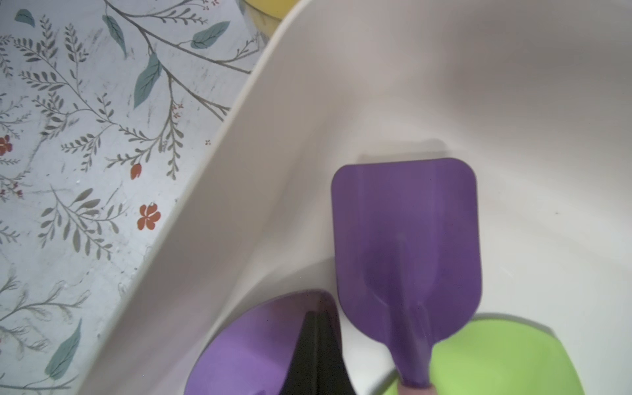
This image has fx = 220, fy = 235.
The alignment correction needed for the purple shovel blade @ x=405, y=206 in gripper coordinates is 4.7 centimeters to the right and 3.1 centimeters up.
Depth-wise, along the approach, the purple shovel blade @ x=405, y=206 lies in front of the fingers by 4.0 centimeters.
